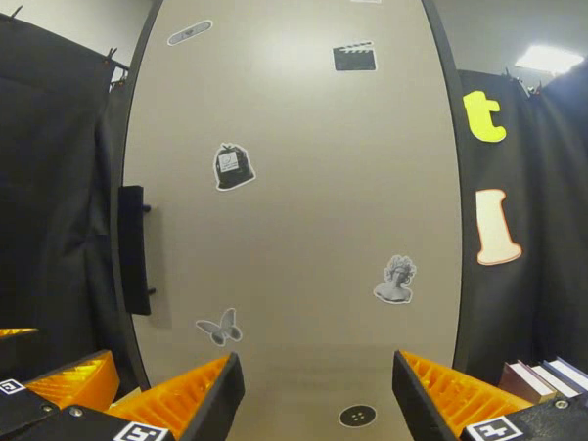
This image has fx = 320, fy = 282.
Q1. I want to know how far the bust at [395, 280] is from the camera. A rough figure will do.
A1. 11 inches

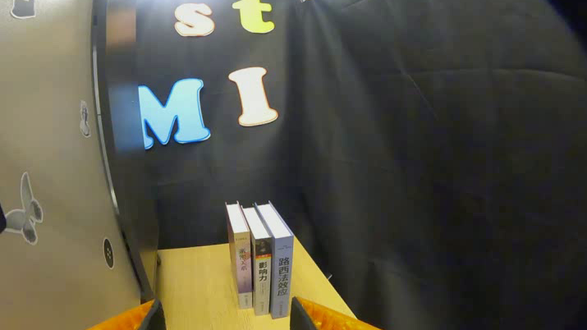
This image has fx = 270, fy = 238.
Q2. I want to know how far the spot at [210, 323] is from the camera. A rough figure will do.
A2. 16 inches

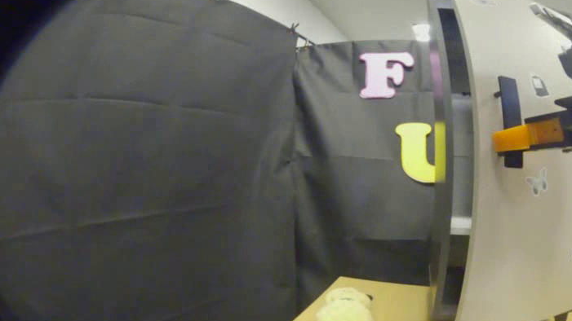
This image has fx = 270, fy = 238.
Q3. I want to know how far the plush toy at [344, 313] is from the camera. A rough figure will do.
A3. 22 inches

